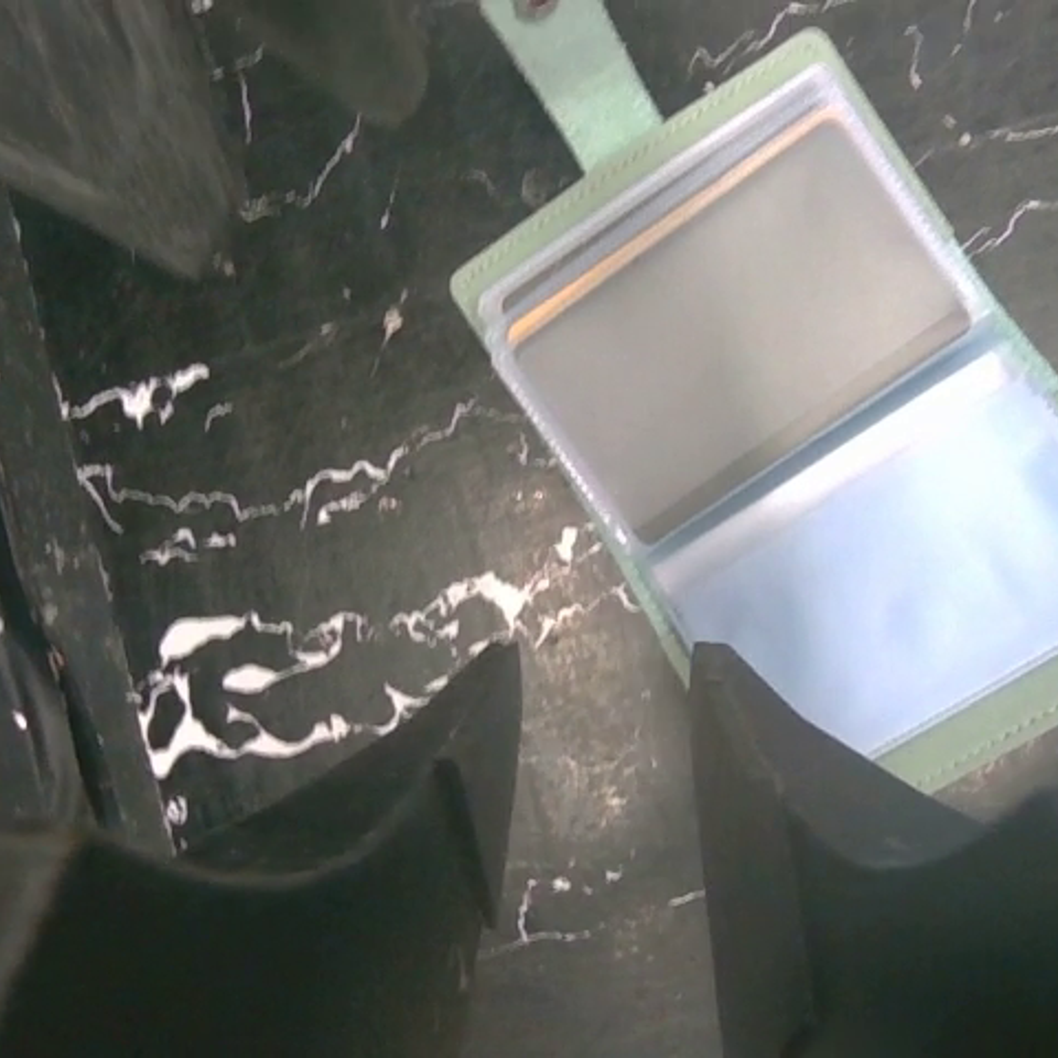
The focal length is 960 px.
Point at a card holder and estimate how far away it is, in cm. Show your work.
Position in the image: (871, 508)
Opposite edges: (615, 156), (1023, 737)
Size in pixels = √((1023 − 615)² + (737 − 156)²) = 710 px
Actual size ≈ 15.6 cm
Depth = focal length × actual size / size in pixels = 960 × 15.6 / 710 = 21.1 cm
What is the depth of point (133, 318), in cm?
25.0
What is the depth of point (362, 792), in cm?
8.6
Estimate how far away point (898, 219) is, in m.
0.200
